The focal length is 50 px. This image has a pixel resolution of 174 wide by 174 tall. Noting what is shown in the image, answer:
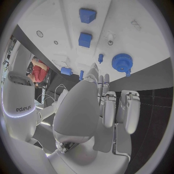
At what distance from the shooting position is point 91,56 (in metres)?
0.126

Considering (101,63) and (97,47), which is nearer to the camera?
(97,47)

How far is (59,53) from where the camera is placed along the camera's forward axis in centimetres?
15.0

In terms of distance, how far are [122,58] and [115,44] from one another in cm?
3.3

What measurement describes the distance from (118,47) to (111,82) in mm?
247

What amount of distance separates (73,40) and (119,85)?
34.3cm

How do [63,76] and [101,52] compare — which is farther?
[63,76]

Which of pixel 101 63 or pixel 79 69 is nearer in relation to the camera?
pixel 101 63

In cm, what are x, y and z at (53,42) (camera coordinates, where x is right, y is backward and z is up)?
(-9.5, -9.4, 9.8)

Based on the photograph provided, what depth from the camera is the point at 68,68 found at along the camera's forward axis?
25.7 centimetres

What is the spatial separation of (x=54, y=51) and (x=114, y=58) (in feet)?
0.668

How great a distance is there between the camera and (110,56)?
0.118 metres

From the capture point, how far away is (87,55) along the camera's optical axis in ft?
0.430

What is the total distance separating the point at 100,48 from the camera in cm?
10.5

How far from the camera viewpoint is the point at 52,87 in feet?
3.305

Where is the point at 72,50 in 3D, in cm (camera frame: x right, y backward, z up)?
(-4.7, -13.1, 9.1)

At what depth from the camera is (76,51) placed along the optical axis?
12.0 cm
